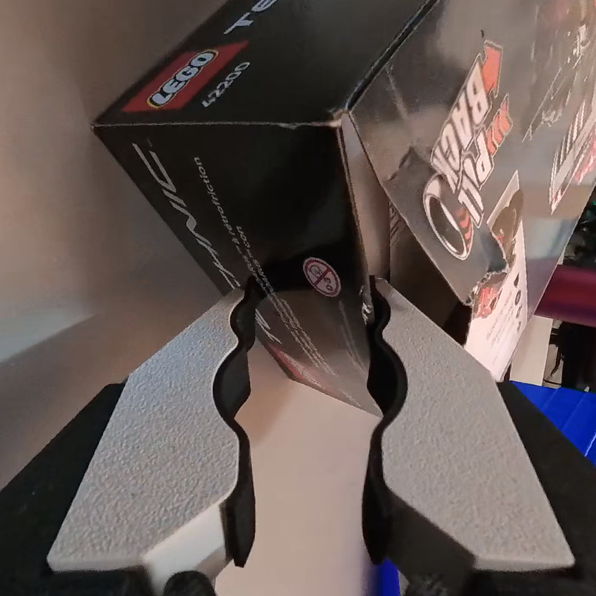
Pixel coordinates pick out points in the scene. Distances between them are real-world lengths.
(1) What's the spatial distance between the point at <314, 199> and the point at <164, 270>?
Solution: 8.4 centimetres
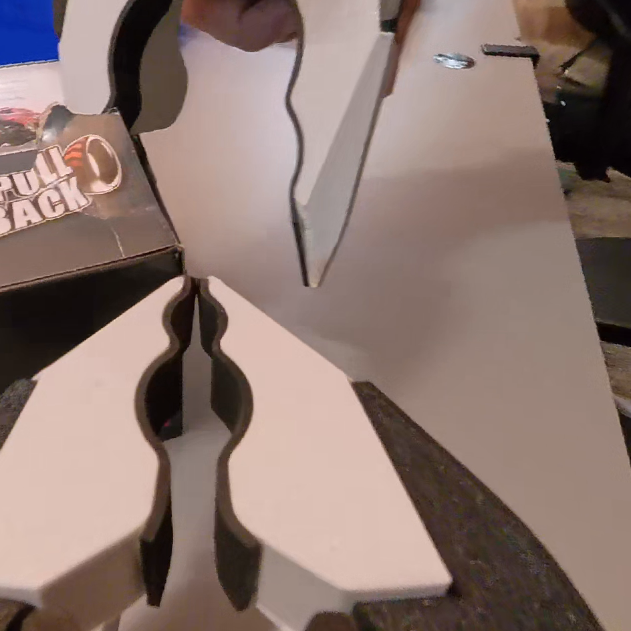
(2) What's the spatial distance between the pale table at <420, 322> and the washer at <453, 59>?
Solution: 34.0 centimetres
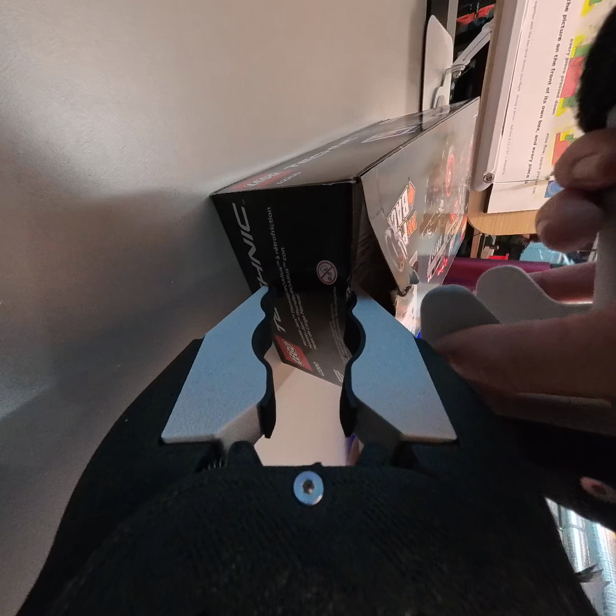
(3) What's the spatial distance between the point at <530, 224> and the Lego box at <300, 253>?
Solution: 40.5 centimetres
